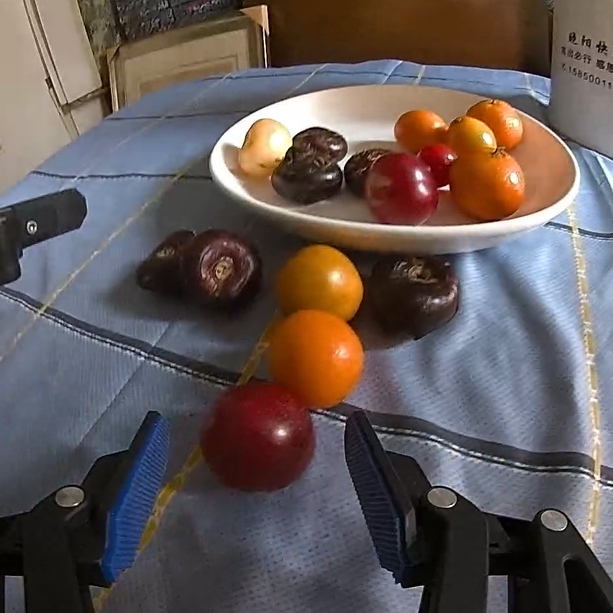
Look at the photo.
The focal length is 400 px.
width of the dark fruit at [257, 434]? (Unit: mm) 37 mm
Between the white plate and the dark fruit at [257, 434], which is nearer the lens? the dark fruit
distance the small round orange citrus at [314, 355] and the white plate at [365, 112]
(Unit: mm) 286 mm
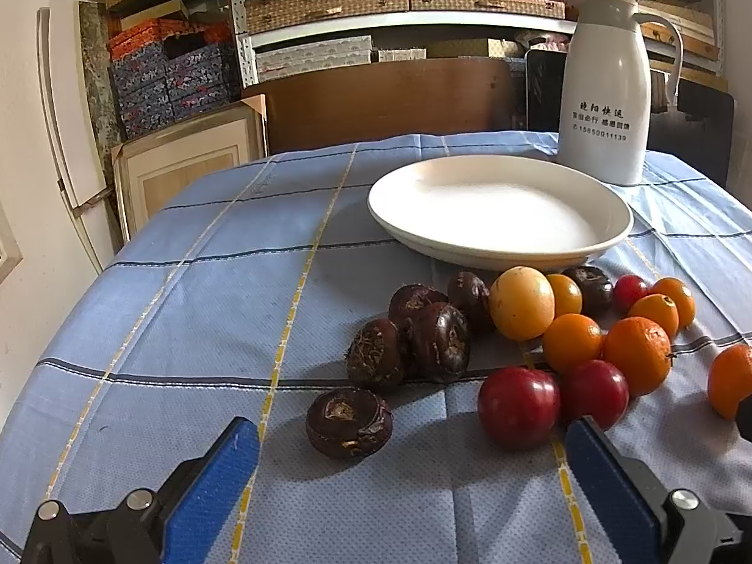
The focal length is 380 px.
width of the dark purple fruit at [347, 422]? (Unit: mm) 42 mm
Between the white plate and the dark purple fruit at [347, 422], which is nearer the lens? the dark purple fruit
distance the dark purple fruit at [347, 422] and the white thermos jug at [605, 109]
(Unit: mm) 491 mm
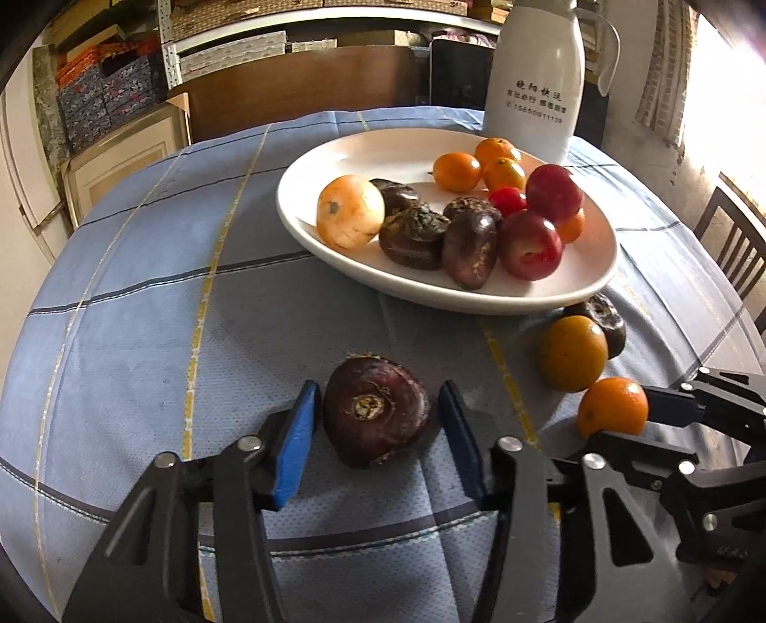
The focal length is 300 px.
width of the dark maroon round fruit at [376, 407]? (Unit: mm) 39 mm
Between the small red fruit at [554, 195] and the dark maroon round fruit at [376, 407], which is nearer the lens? the dark maroon round fruit
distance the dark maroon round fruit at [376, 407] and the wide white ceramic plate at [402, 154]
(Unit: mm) 256 mm
